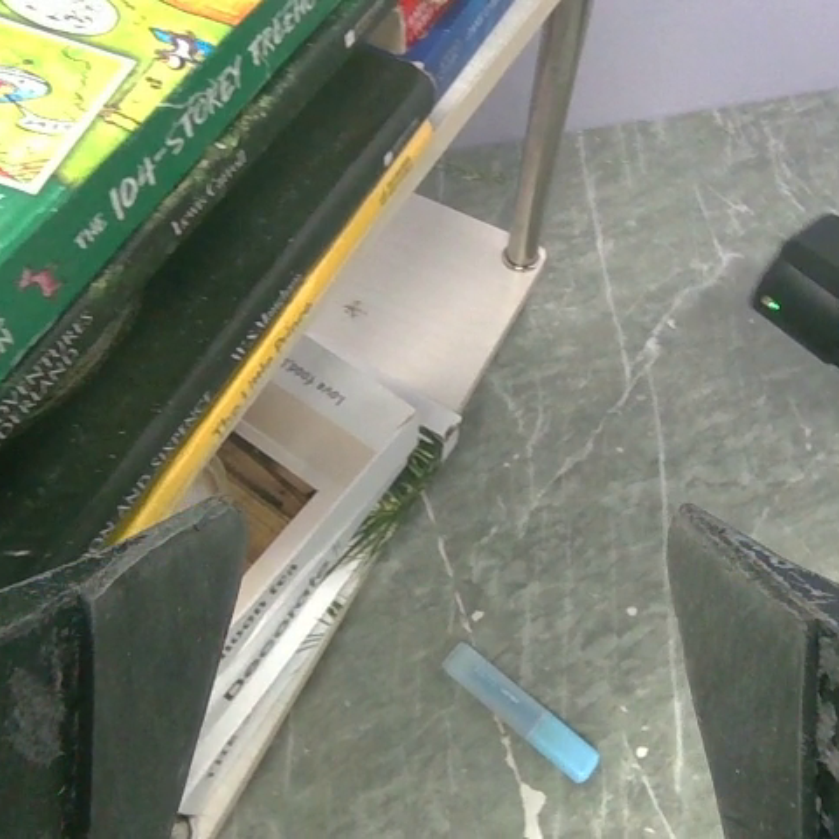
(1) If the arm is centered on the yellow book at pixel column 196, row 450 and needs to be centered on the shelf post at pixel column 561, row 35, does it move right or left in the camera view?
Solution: right
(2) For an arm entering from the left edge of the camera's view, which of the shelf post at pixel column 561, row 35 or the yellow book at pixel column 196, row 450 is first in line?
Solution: the yellow book
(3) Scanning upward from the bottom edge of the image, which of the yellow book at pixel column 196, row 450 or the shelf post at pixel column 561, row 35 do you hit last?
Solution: the shelf post
